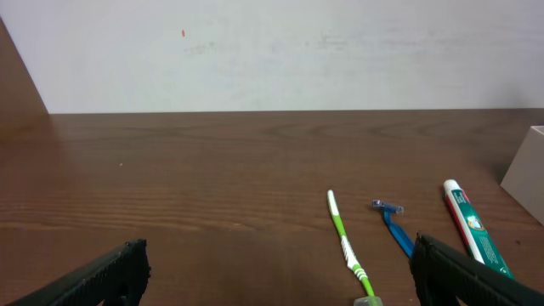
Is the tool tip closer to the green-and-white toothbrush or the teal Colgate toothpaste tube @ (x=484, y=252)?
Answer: the green-and-white toothbrush
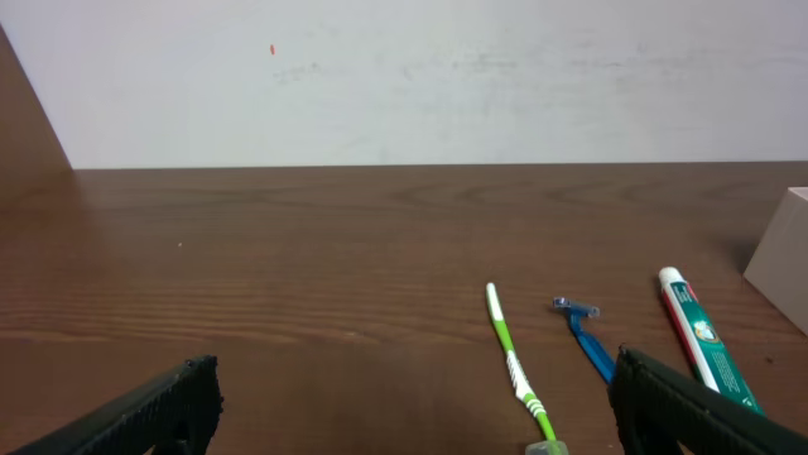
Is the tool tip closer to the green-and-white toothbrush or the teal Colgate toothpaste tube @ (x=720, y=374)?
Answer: the green-and-white toothbrush
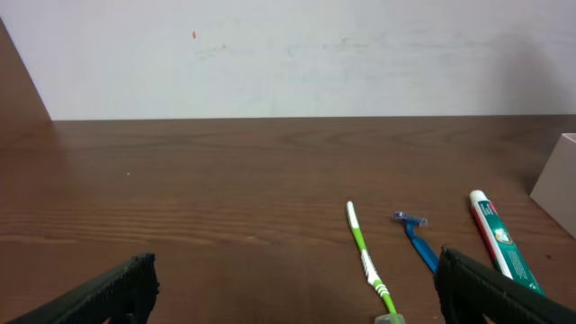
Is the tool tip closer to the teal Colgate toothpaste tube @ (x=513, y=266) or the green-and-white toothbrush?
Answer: the green-and-white toothbrush
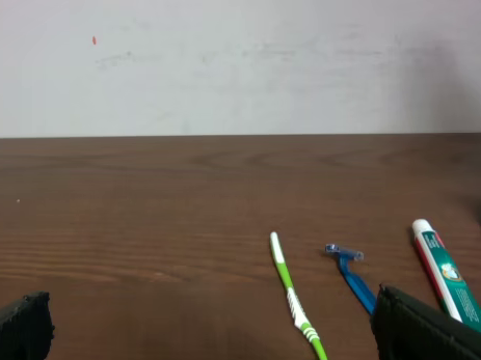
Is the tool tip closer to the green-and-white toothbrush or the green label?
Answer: the green-and-white toothbrush
